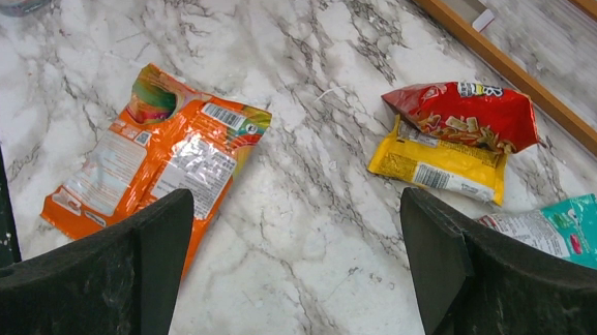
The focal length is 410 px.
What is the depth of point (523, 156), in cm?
42.2
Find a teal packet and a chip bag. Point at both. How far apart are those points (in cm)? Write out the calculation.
Teal packet: at (569, 231), depth ≈ 36.3 cm
Chip bag: at (179, 138), depth ≈ 34.1 cm
Gap in the image plane ≈ 35.3 cm
Depth gap = 36.3 - 34.1 = 2.2 cm
Straight-line distance = sqrt(gap in the image plane^2 + depth gap^2) = sqrt(35.3^2 + 2.2^2) = 35.4 cm
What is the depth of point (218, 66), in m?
0.43
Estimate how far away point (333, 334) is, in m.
0.33
